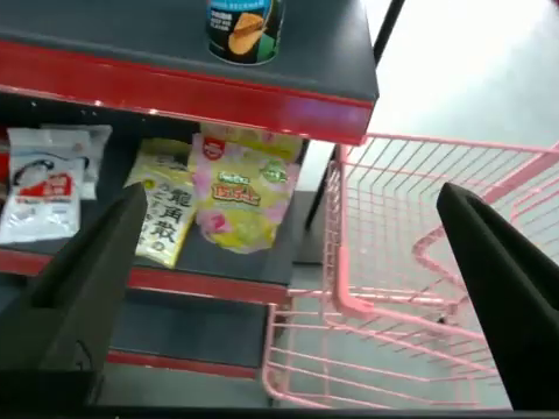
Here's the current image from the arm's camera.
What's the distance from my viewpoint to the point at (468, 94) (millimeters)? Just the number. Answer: 1863
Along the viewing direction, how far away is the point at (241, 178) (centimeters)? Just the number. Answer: 58.8
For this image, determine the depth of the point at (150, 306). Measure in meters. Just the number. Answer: 1.011
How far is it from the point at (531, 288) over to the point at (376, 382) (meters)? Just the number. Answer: 1.113
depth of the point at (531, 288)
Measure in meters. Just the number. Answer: 0.086
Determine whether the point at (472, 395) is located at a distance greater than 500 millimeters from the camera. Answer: yes
